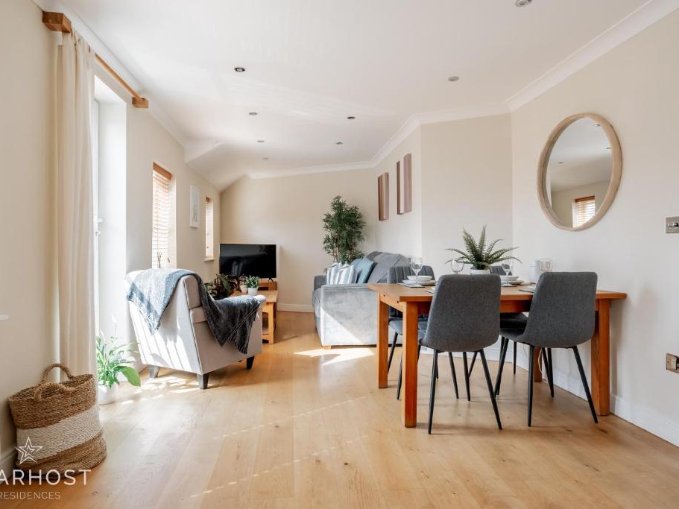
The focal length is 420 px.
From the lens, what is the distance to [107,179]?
128 inches

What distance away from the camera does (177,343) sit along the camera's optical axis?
10.2 feet

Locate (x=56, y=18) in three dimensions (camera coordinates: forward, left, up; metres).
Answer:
(2.23, 1.51, 1.26)

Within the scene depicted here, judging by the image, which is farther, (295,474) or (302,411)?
(302,411)

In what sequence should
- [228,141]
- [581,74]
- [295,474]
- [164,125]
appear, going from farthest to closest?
[228,141], [164,125], [581,74], [295,474]

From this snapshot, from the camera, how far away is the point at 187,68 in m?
3.16

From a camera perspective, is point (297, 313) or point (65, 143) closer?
point (65, 143)

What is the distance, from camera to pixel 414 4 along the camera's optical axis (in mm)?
2394

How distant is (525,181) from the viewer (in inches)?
151

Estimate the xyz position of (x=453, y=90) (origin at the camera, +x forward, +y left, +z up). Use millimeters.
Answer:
(3702, -1007, 1448)

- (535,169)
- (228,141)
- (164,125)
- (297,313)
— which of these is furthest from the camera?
(297,313)

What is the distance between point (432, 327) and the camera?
238cm

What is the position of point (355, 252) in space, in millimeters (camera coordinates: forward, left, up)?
(6598, -246, 35)

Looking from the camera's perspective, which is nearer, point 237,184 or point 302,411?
point 302,411

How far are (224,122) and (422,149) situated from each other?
6.97 ft

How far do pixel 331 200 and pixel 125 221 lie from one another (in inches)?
160

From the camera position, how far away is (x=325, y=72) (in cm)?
329

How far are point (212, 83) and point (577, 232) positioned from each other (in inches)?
121

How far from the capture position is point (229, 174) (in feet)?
22.3

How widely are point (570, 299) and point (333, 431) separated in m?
1.59

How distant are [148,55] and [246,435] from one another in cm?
263

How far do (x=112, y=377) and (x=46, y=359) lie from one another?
0.63m

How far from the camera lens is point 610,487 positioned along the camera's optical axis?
6.08 ft
